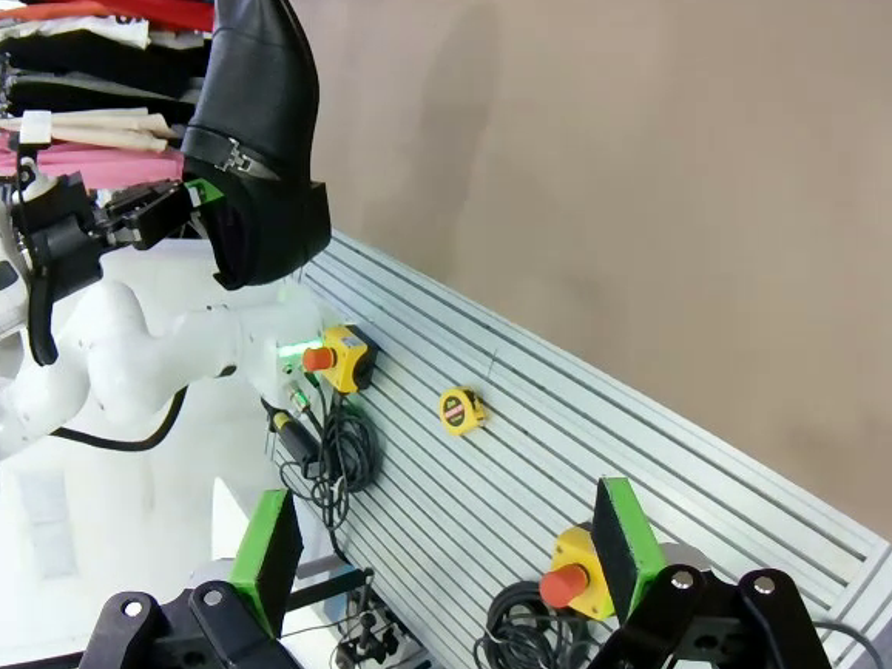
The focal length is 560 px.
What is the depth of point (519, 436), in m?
0.66
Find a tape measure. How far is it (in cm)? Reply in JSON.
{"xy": [460, 407], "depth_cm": 70.3}
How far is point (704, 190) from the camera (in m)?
0.34
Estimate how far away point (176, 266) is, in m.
1.81
